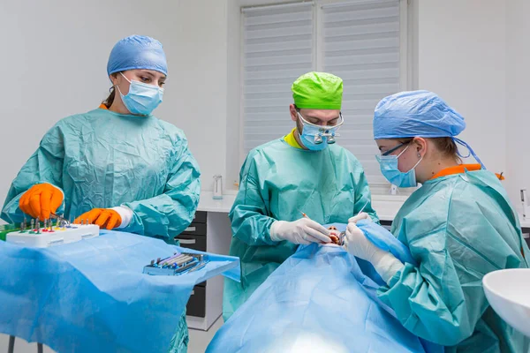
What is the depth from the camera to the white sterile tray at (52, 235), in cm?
86.0
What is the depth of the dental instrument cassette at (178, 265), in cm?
86.8
